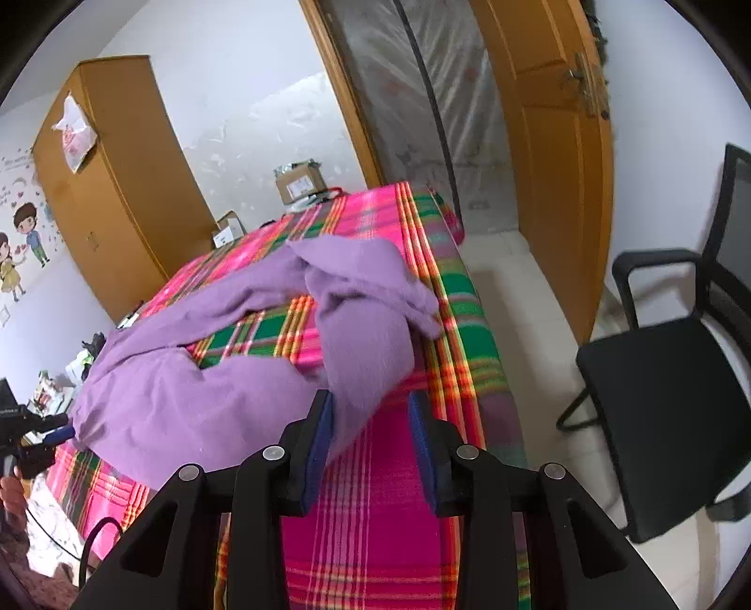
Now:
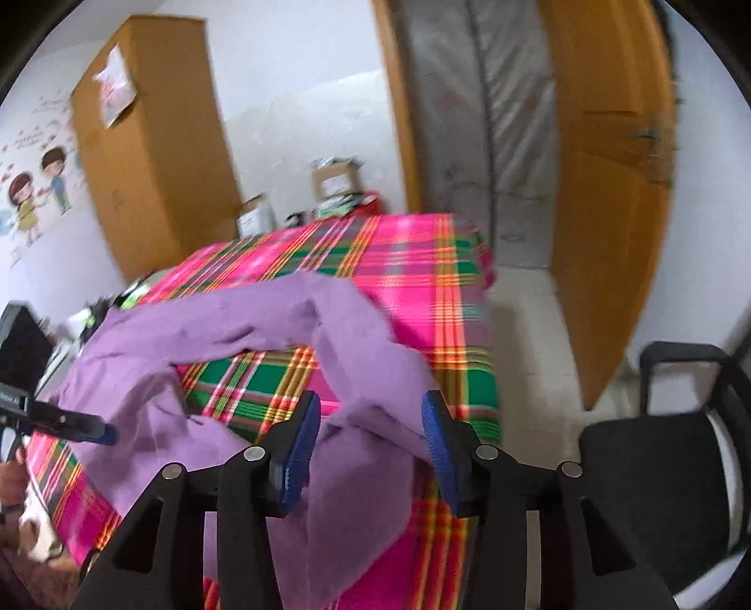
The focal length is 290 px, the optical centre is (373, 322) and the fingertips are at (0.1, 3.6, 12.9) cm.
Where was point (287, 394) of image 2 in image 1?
[290, 331]
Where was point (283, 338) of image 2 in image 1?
[279, 292]
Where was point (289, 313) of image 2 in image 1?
[281, 270]
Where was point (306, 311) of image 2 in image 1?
[296, 265]
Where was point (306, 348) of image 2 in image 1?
[301, 296]
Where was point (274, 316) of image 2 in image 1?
[269, 276]
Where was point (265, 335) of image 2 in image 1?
[262, 294]
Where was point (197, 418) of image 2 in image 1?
[212, 368]
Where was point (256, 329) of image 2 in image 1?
[253, 291]
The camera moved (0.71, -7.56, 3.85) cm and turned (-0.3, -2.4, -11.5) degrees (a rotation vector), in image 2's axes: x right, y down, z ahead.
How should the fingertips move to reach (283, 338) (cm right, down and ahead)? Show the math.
In image 1: (279, 292)
Lens distortion: small
Without the rotation = (279, 292) rotated by (0.3, 2.4, 11.5) degrees = (300, 274)
Shift in y = 274 - 338 = -64 px
Pixels from centre = 274 - 322 = -48 px
Depth = (focal length * move down - pixels from centre * move ahead) / shift = (290 * (-7.56) - (-48) * 3.85) / (-64) = (-2192.4 - (-184.8)) / (-64) = -2007.6 / (-64) = 31.4 cm
Right of the camera: about -10.2 cm
Down from the camera: about 1.8 cm
Offset = (right, down, depth) - fingertips = (-10.2, 1.8, 31.4) - (0.1, 3.6, 12.9) = (-10.3, -1.8, 18.5) cm
Between the fingers? no
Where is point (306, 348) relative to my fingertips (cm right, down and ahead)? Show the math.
In image 1: (301, 296)
Lens distortion: small
Without the rotation = (301, 296) rotated by (0.3, 2.4, 11.5) degrees = (320, 282)
Shift in y = 282 - 348 = -66 px
Pixels from centre = 282 - 322 = -40 px
Depth = (focal length * move down - pixels from centre * move ahead) / shift = (290 * (-7.56) - (-40) * 3.85) / (-66) = (-2192.4 - (-154)) / (-66) = -2038.4 / (-66) = 30.9 cm
Right of the camera: about -7.3 cm
Down from the camera: about 2.9 cm
Offset = (right, down, depth) - fingertips = (-7.3, 2.9, 30.9) - (0.1, 3.6, 12.9) = (-7.4, -0.7, 18.0) cm
Between the fingers? no
